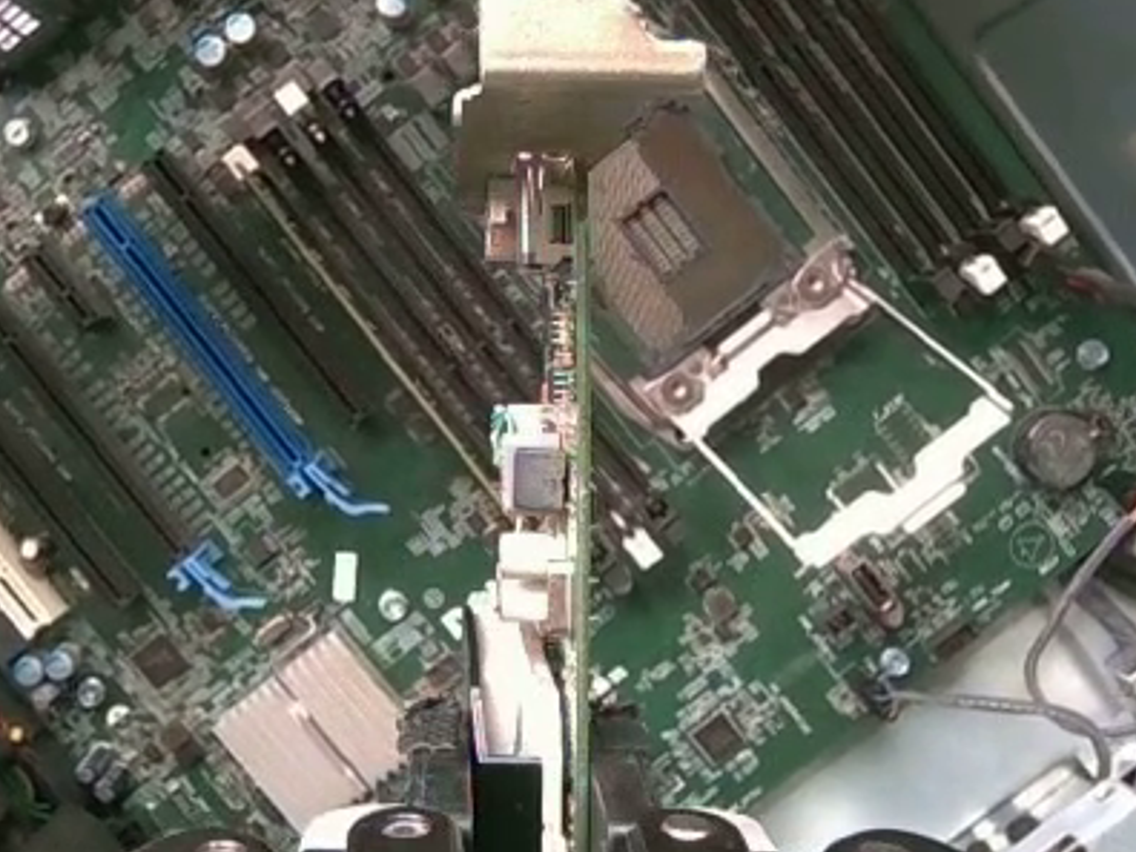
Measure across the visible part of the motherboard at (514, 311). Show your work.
Real size ≈ 30.7 cm
Endpoints: (24, 695), (905, 6)
Size in the image = √((905 − 24)² + (695 − 6)²) = 1118 px
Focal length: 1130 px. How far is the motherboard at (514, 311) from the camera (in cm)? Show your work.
Distance = focal length × real size ÷ size in the image = 1130 × 30.7 ÷ 1118 = 31.0 cm
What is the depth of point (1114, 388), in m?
0.31
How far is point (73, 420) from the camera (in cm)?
30.4
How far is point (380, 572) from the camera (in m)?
0.31
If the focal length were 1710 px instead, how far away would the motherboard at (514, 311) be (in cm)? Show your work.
Distance = focal length × real size ÷ size in the image = 1710 × 30.7 ÷ 1118 = 47.0 cm
